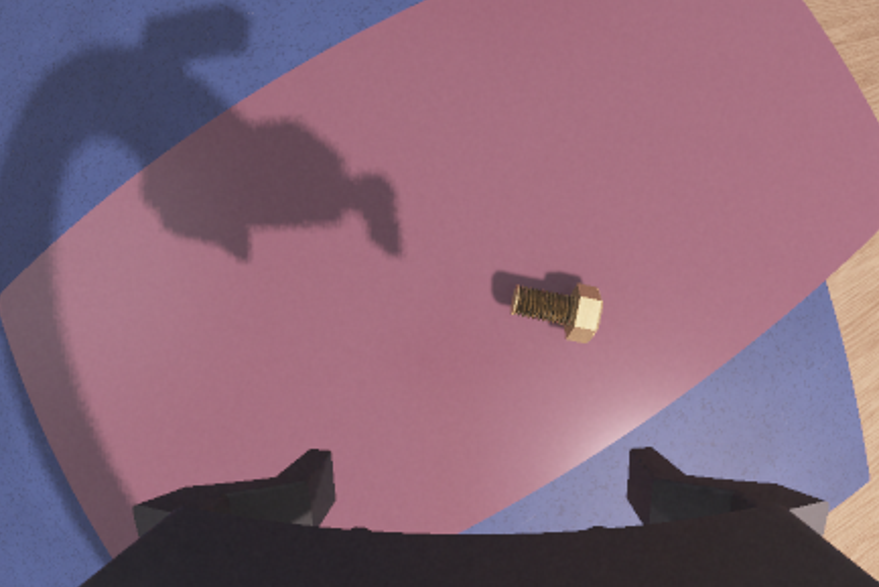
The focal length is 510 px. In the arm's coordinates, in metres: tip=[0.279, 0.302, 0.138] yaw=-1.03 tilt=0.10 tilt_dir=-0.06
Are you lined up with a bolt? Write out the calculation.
Bolt: at (563, 309)
Spot straight below the gripper: (466, 390)
Gap right in the image ≈ 0.047 m
Gap up in the image ≈ 0.041 m
Image right, in the arm's axes = (cos(yaw), sin(yaw)) = (cos(-1.03), sin(-1.03)) = (0.515, -0.857)
Image up, in the arm's axes = (-sin(yaw), cos(yaw)) = (0.857, 0.515)
Move = gap right × image right + gap up × image up = 0.047 × (0.515, -0.857) + 0.041 × (0.857, 0.515) = (0.059, -0.019) m
Target = tip + move = (0.279, 0.302) + (0.059, -0.019) = (0.338, 0.283) m
Distance to move = √(0.059² + (-0.019)²) = 0.062 m
Lined up (within 0.02 m)? 0.062 ≥ 0.02, so no
